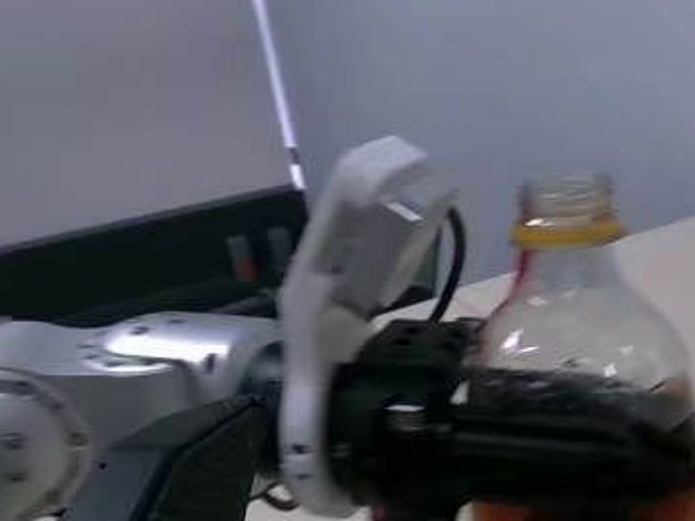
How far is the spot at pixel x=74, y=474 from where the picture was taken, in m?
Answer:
Approximately 0.258 metres.
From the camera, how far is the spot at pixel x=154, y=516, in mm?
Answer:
Approximately 70 millimetres.
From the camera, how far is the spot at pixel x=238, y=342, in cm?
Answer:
Approximately 25.6 centimetres.
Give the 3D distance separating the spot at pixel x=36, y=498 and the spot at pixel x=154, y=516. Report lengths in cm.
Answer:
Approximately 20.7 centimetres.
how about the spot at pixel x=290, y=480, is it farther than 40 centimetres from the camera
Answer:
Nope.
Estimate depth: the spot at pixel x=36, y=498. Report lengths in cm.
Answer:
Approximately 25.3 centimetres.
